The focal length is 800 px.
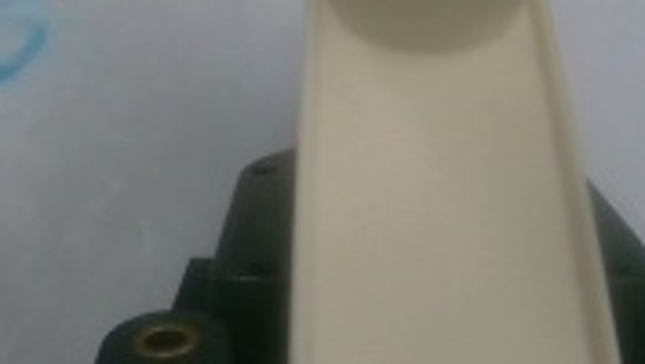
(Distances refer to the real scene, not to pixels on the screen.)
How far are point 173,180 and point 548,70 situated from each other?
0.093 meters

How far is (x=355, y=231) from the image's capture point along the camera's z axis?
84mm

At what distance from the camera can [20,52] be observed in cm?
17.6

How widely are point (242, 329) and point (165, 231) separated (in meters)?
0.083

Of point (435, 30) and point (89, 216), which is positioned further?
point (89, 216)

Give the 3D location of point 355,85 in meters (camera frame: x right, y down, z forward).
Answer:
(0.004, -0.012, 0.096)

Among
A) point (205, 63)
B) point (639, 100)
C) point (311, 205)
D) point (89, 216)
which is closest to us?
point (311, 205)

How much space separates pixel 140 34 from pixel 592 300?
137 millimetres

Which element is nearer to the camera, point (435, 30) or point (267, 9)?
point (435, 30)

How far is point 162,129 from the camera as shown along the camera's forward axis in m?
0.174

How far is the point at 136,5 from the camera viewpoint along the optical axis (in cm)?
19.1

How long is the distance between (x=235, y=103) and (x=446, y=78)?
9.2 centimetres

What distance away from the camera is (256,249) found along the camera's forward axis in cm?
8.9

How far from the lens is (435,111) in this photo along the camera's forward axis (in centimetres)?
9.3

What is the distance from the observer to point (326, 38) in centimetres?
10.2

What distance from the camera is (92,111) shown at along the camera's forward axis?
0.565ft

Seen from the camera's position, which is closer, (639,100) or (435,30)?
(435,30)

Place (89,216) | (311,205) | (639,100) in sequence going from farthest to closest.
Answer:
1. (639,100)
2. (89,216)
3. (311,205)

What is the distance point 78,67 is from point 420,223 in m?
0.118

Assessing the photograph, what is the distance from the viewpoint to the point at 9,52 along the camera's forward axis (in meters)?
0.175

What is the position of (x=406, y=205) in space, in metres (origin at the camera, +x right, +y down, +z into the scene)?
(0.009, 0.003, 0.086)

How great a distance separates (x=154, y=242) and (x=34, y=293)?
24 millimetres

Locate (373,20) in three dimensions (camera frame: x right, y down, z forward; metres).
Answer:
(0.007, -0.021, 0.102)
